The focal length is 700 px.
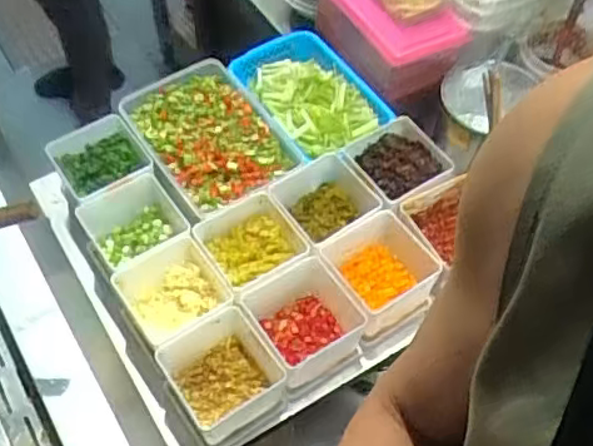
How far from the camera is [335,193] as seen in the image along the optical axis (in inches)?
38.04

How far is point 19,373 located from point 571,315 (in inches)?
28.21

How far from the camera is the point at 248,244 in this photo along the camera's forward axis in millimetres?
903

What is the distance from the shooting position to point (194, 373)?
2.747ft

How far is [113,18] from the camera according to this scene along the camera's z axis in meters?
1.72

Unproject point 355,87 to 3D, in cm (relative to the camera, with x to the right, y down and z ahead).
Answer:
(8.6, -19.7, 102.8)

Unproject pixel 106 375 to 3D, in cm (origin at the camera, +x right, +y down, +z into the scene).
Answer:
(-22.2, 17.8, 81.0)

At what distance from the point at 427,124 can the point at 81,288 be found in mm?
585

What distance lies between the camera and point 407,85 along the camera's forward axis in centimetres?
101.8

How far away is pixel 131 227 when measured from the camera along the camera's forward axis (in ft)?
3.06

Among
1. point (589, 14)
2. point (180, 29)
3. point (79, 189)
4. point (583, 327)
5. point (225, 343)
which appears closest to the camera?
point (583, 327)

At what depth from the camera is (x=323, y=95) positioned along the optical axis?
104.0cm

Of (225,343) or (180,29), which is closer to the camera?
(225,343)

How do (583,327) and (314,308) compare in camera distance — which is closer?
(583,327)

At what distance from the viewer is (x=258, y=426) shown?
0.82 metres

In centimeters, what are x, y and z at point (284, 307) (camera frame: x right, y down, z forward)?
(-1.5, 10.8, 89.2)

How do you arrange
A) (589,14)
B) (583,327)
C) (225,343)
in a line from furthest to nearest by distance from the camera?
(589,14)
(225,343)
(583,327)

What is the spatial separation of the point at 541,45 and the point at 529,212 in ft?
2.79

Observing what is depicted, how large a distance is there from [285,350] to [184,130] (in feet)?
1.08

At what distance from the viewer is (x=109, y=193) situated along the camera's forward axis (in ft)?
2.94

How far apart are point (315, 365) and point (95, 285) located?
1.086 feet

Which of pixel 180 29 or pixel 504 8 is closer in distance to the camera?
pixel 504 8
